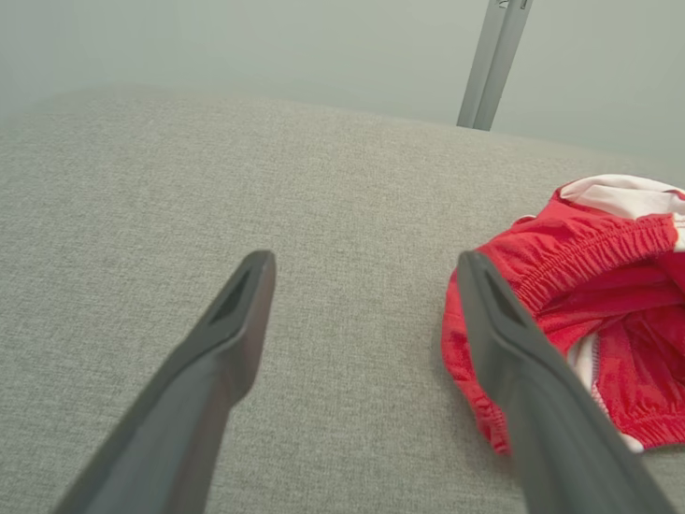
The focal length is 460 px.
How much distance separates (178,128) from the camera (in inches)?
15.97

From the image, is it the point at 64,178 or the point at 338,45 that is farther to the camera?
the point at 338,45

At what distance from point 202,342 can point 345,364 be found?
156 mm

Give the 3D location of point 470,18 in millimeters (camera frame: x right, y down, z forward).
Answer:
(211, -393, 723)

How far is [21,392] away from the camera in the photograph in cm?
20.4

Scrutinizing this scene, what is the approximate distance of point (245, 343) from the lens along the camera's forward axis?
3.38 inches

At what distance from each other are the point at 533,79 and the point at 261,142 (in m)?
0.60

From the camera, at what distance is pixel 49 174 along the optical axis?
32.9 cm

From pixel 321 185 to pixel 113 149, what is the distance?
170 millimetres

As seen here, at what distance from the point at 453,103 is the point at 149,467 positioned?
2.755 ft

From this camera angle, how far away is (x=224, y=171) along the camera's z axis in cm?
34.9

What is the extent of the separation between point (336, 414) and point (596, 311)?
14.0 centimetres

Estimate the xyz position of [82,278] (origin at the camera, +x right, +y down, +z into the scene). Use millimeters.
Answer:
(-142, 11, 253)

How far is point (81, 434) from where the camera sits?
0.20 m

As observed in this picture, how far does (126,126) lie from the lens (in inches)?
15.96

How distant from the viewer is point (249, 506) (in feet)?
0.61

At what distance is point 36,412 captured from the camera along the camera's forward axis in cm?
19.9

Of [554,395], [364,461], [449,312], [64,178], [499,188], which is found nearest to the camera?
[554,395]

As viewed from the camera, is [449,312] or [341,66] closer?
[449,312]

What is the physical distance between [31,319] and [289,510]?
158 mm

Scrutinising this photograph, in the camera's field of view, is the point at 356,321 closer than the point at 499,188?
Yes

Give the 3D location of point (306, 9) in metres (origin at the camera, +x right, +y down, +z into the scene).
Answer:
(-0.056, -0.407, 0.731)

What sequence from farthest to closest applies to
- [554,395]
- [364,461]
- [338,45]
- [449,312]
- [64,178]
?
1. [338,45]
2. [64,178]
3. [449,312]
4. [364,461]
5. [554,395]
